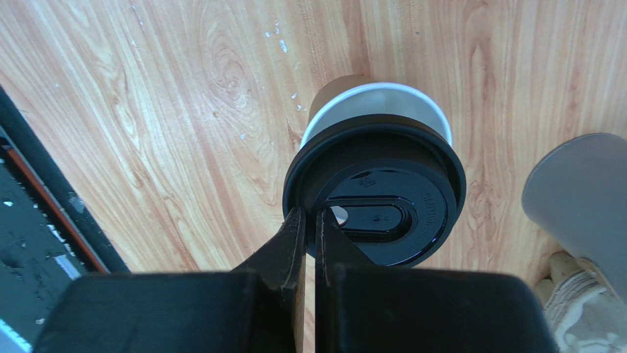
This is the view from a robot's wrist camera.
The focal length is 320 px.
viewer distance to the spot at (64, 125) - 0.251 meters.
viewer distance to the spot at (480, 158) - 0.289 meters.
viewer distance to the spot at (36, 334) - 0.350 meters.
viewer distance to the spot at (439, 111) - 0.166 meters.
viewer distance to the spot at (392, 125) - 0.130 meters.
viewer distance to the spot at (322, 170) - 0.133 meters.
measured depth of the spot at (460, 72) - 0.251 meters.
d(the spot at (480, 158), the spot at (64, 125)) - 0.357 meters.
